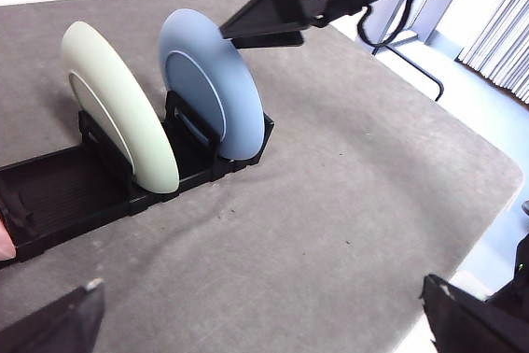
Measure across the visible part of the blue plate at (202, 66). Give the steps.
Physical size ≈ 17.6 cm
Edges: (164, 23), (261, 143)
Size in pixels = sqrt((261 - 164)^2 + (143 - 23)^2) = 154 px
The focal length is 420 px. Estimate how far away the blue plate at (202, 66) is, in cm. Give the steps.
Distance = focal length * physical size / size in pixels = 420 * 17.6 / 154 = 48.0 cm
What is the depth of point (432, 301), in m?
0.115
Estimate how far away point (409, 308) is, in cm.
54.1
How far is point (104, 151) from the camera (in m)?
0.492
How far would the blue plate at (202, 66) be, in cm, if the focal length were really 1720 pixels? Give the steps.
Distance = focal length * physical size / size in pixels = 1720 * 17.6 / 154 = 196.6 cm
